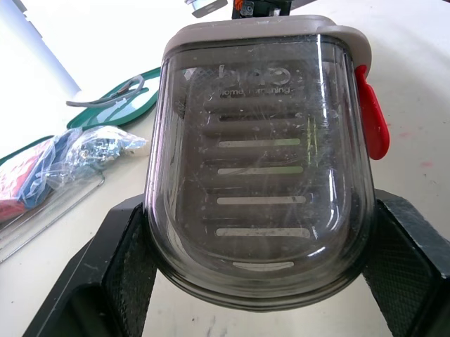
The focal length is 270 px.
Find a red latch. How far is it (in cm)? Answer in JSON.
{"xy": [374, 123], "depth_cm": 8.5}
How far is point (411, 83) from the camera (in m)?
0.25
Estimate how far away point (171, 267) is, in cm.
7.3
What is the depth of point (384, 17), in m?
0.38
